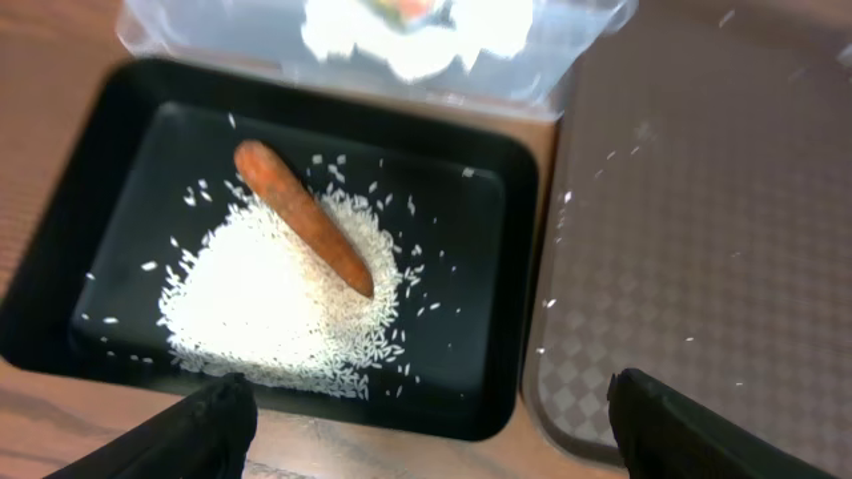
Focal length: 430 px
What's the real length of the carrot-like stick, longest dimension? [inches] Reply in plain English.
Looks like 5 inches.

Would the carrot-like stick go between two walls 0.4 inches apart? True or false?
false

The carrot-like stick is how far from the camera? [inches] Reply in plain English.
Somewhere near 10 inches.

